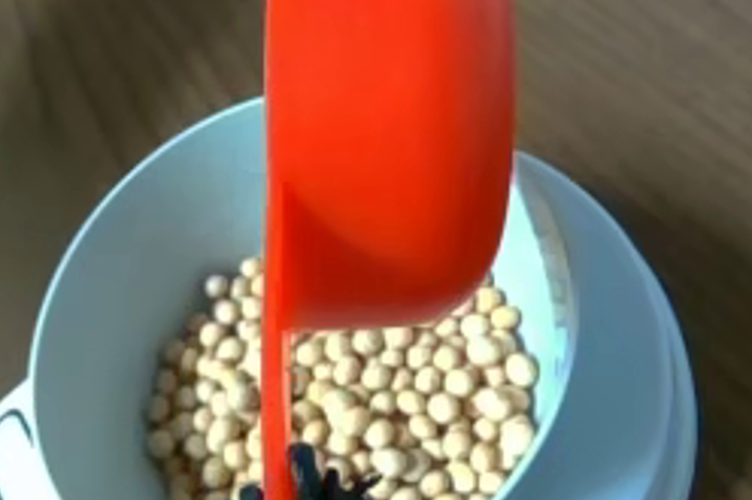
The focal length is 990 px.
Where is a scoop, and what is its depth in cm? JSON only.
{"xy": [389, 31], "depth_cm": 10.1}
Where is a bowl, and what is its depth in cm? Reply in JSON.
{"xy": [174, 225], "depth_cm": 24.9}
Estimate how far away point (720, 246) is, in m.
0.268
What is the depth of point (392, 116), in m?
0.100
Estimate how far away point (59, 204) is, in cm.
36.7
